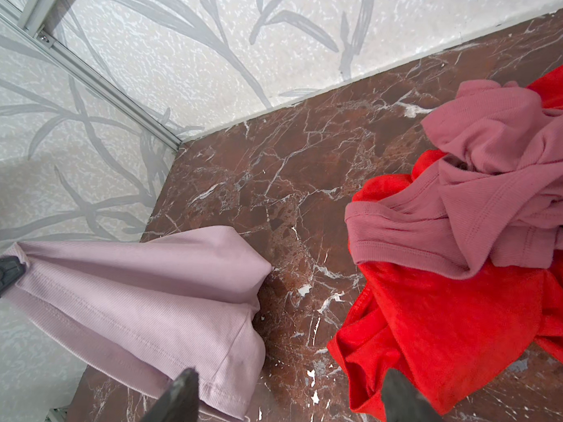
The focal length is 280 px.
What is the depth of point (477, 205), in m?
0.228
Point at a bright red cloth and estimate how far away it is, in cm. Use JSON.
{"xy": [457, 324], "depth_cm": 22.5}
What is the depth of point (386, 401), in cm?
9.0
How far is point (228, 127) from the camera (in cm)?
71.7
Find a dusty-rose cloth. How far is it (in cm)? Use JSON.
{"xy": [520, 179], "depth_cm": 21.5}
